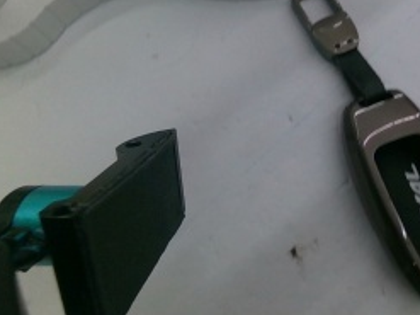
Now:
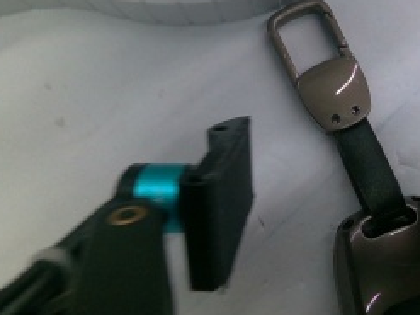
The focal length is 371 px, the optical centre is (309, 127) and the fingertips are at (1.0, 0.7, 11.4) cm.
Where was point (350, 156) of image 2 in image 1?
[349, 69]
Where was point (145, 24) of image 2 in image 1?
[214, 0]
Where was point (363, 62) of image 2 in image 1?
[352, 17]
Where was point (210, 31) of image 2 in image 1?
[254, 4]
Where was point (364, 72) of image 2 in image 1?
[353, 21]
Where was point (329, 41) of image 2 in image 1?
[331, 8]
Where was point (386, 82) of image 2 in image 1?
[368, 34]
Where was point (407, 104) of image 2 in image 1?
[382, 46]
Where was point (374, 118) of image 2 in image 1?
[362, 51]
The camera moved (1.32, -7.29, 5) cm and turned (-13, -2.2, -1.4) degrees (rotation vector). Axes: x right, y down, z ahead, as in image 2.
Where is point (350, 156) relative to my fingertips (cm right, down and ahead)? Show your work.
Same point in image 1: (349, 69)
Lens distortion: small
With the camera's turn undone = (349, 69) rotated by (13, 2.2, 1.4) degrees = (369, -21)
Shift in y = -21 − 156 = -177 px
Pixels from centre = -21 − 127 = -148 px
Depth = (focal length × move down − pixels from centre × move ahead) / shift = (371 × (-7.29) − (-148) × 5) / (-177) = (-2704.59 − (-740)) / (-177) = -1964.59 / (-177) = 11.1 cm
Right of the camera = (x − centre x) × depth / focal length = (350 − 309) × 11.1 / 371 = 1.2 cm
Down from the camera = (y − centre y) × depth / focal length = (156 − 127) × 11.1 / 371 = 0.9 cm
From the fingertips = (right, down, depth) − fingertips = (1.2, 0.9, 11.1) − (1.0, 0.7, 11.4) = (0.2, 0.2, -0.3) cm
Would closing now pinch that exact spot? yes
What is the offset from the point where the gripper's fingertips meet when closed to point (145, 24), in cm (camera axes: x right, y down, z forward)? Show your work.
Same point in image 1: (214, 0)
Lens distortion: small
With the camera's turn undone = (214, 0) rotated by (13, 2.2, 1.4) degrees = (224, -105)
Shift in y = -105 − 24 = -129 px
Pixels from centre = -105 − 127 = -232 px
Depth = (focal length × move down − pixels from centre × move ahead) / shift = (371 × (-7.29) − (-232) × 5) / (-129) = (-2704.59 − (-1160)) / (-129) = -1544.59 / (-129) = 12.0 cm
Right of the camera = (x − centre x) × depth / focal length = (145 − 309) × 12.0 / 371 = -5.3 cm
Down from the camera = (y − centre y) × depth / focal length = (24 − 127) × 12.0 / 371 = -3.3 cm
From the fingertips = (right, down, depth) − fingertips = (-5.3, -3.3, 12.0) − (1.0, 0.7, 11.4) = (-6.3, -4.0, 0.6) cm
Would closing now pinch that exact spot? no
